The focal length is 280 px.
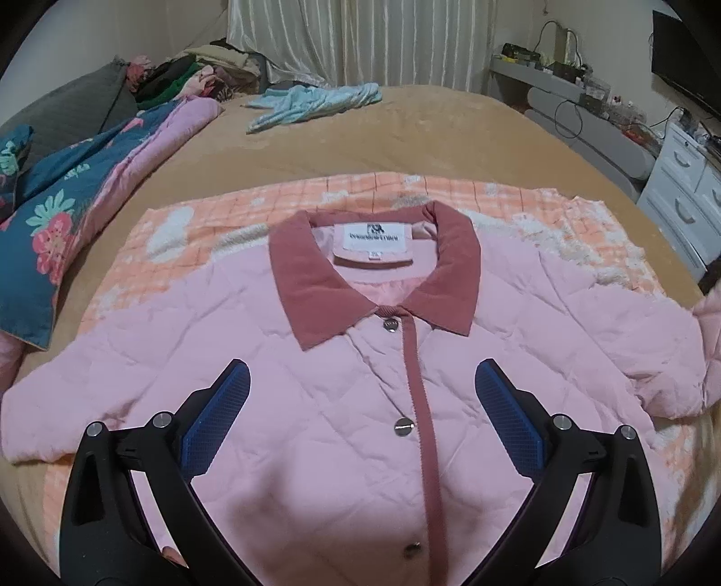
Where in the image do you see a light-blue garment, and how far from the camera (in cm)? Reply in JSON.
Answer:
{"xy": [315, 102], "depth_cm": 73.7}

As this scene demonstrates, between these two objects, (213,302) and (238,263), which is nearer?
(213,302)

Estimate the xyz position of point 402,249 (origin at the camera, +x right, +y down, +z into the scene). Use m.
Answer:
(0.047, -0.041, 0.304)

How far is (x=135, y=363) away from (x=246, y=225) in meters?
0.25

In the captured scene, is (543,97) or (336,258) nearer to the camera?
(336,258)

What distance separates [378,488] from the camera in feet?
0.52

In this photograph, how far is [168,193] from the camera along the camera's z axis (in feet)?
1.63

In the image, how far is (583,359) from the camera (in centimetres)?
19.9

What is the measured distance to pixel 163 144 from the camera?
628 mm

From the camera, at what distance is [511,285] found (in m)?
0.27

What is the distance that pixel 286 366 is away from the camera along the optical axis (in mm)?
224

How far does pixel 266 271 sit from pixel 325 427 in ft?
0.57

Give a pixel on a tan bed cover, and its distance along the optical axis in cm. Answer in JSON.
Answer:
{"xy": [360, 135], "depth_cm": 60.7}

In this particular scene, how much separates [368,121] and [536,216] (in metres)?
0.55

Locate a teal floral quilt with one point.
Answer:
(49,211)

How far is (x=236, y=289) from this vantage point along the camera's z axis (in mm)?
273

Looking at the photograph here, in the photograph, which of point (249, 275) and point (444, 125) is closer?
point (249, 275)

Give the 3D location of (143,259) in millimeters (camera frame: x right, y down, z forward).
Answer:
(-350, -45, 350)

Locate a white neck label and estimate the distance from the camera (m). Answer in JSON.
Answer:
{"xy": [373, 238], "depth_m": 0.312}

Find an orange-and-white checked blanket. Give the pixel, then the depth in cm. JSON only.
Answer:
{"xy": [189, 225], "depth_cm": 39.3}

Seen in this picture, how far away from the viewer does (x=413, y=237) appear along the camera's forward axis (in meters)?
0.32

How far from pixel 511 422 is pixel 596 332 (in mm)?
245

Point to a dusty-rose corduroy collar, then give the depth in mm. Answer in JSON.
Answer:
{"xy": [311, 288], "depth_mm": 265}
